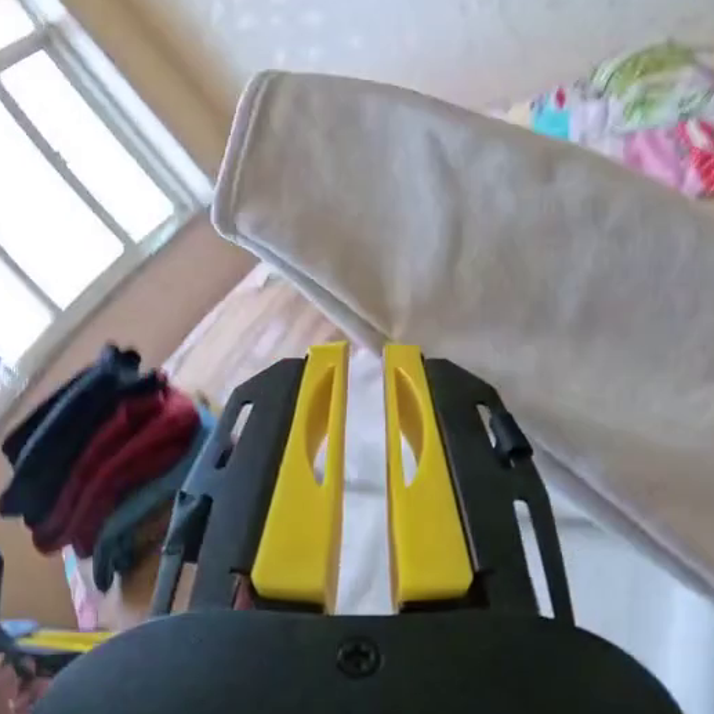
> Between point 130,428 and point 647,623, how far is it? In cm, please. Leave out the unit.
58.7
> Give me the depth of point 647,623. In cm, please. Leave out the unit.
15.7
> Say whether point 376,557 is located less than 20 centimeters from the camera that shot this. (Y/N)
N.
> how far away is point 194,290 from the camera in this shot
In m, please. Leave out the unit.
1.532
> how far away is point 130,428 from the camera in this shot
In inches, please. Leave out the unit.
18.9
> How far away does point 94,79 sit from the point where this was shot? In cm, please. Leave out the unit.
129.8
